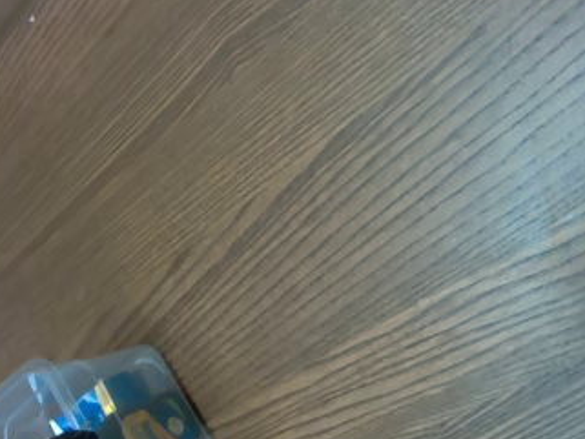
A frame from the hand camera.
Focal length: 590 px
the point at [567, 121]/the point at [41, 387] farther from lens: the point at [41, 387]
the point at [409, 179] depth value: 37 cm
the point at [492, 408] distance from viewpoint: 34 cm
the point at [254, 137] camera range: 43 cm
the point at [427, 246] vs the point at [35, 28] nearer: the point at [427, 246]
d(the point at [492, 408], the point at [254, 137]): 24 cm
